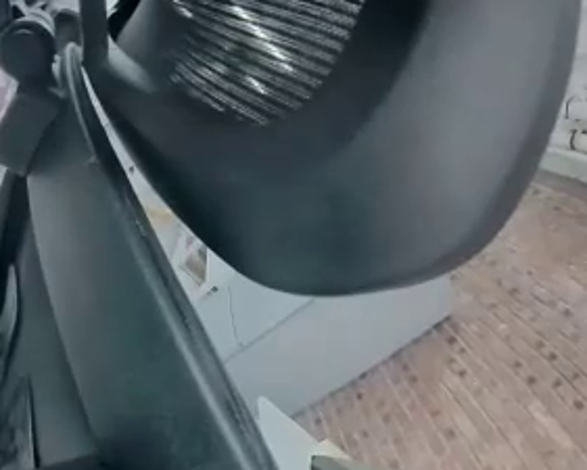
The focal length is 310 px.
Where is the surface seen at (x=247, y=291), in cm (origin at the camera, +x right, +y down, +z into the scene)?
(-21.1, 26.0, 145.1)

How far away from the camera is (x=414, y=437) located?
1.047 m

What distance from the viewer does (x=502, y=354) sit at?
1.126 meters

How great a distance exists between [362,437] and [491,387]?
1.812 feet

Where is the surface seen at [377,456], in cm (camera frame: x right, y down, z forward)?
(36.9, 84.4, 105.9)

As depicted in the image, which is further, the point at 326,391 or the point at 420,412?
the point at 326,391

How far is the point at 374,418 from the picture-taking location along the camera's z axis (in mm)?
1205

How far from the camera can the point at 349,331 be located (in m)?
1.257

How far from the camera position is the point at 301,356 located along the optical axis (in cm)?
124.9

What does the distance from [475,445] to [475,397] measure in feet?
0.616

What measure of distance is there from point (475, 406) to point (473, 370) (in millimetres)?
155

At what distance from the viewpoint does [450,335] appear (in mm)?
1339

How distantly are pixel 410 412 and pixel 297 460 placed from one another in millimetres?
606

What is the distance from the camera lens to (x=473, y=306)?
1384 millimetres

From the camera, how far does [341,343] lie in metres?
1.275

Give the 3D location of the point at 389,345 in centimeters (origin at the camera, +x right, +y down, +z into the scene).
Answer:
(44.0, 47.2, 134.8)

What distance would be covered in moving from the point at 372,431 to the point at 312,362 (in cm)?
39.2

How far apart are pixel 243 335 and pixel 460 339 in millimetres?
940

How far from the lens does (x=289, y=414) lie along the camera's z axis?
4.542ft
